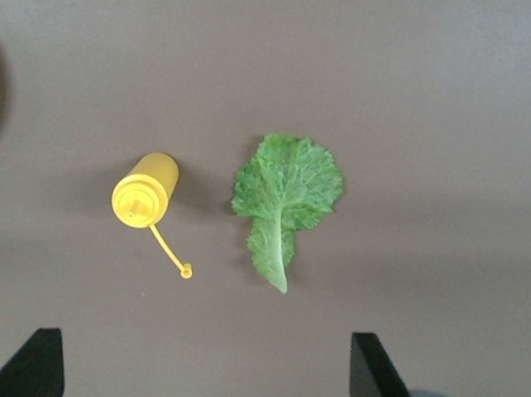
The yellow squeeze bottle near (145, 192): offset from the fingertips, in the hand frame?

6.9 centimetres to the left, 0.8 centimetres up, 25.1 centimetres forward

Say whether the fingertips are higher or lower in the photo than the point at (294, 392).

higher

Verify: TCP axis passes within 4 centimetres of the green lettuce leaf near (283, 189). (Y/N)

N

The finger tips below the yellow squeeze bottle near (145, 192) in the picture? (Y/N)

Y

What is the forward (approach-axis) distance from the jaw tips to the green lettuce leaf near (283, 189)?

38.0 centimetres

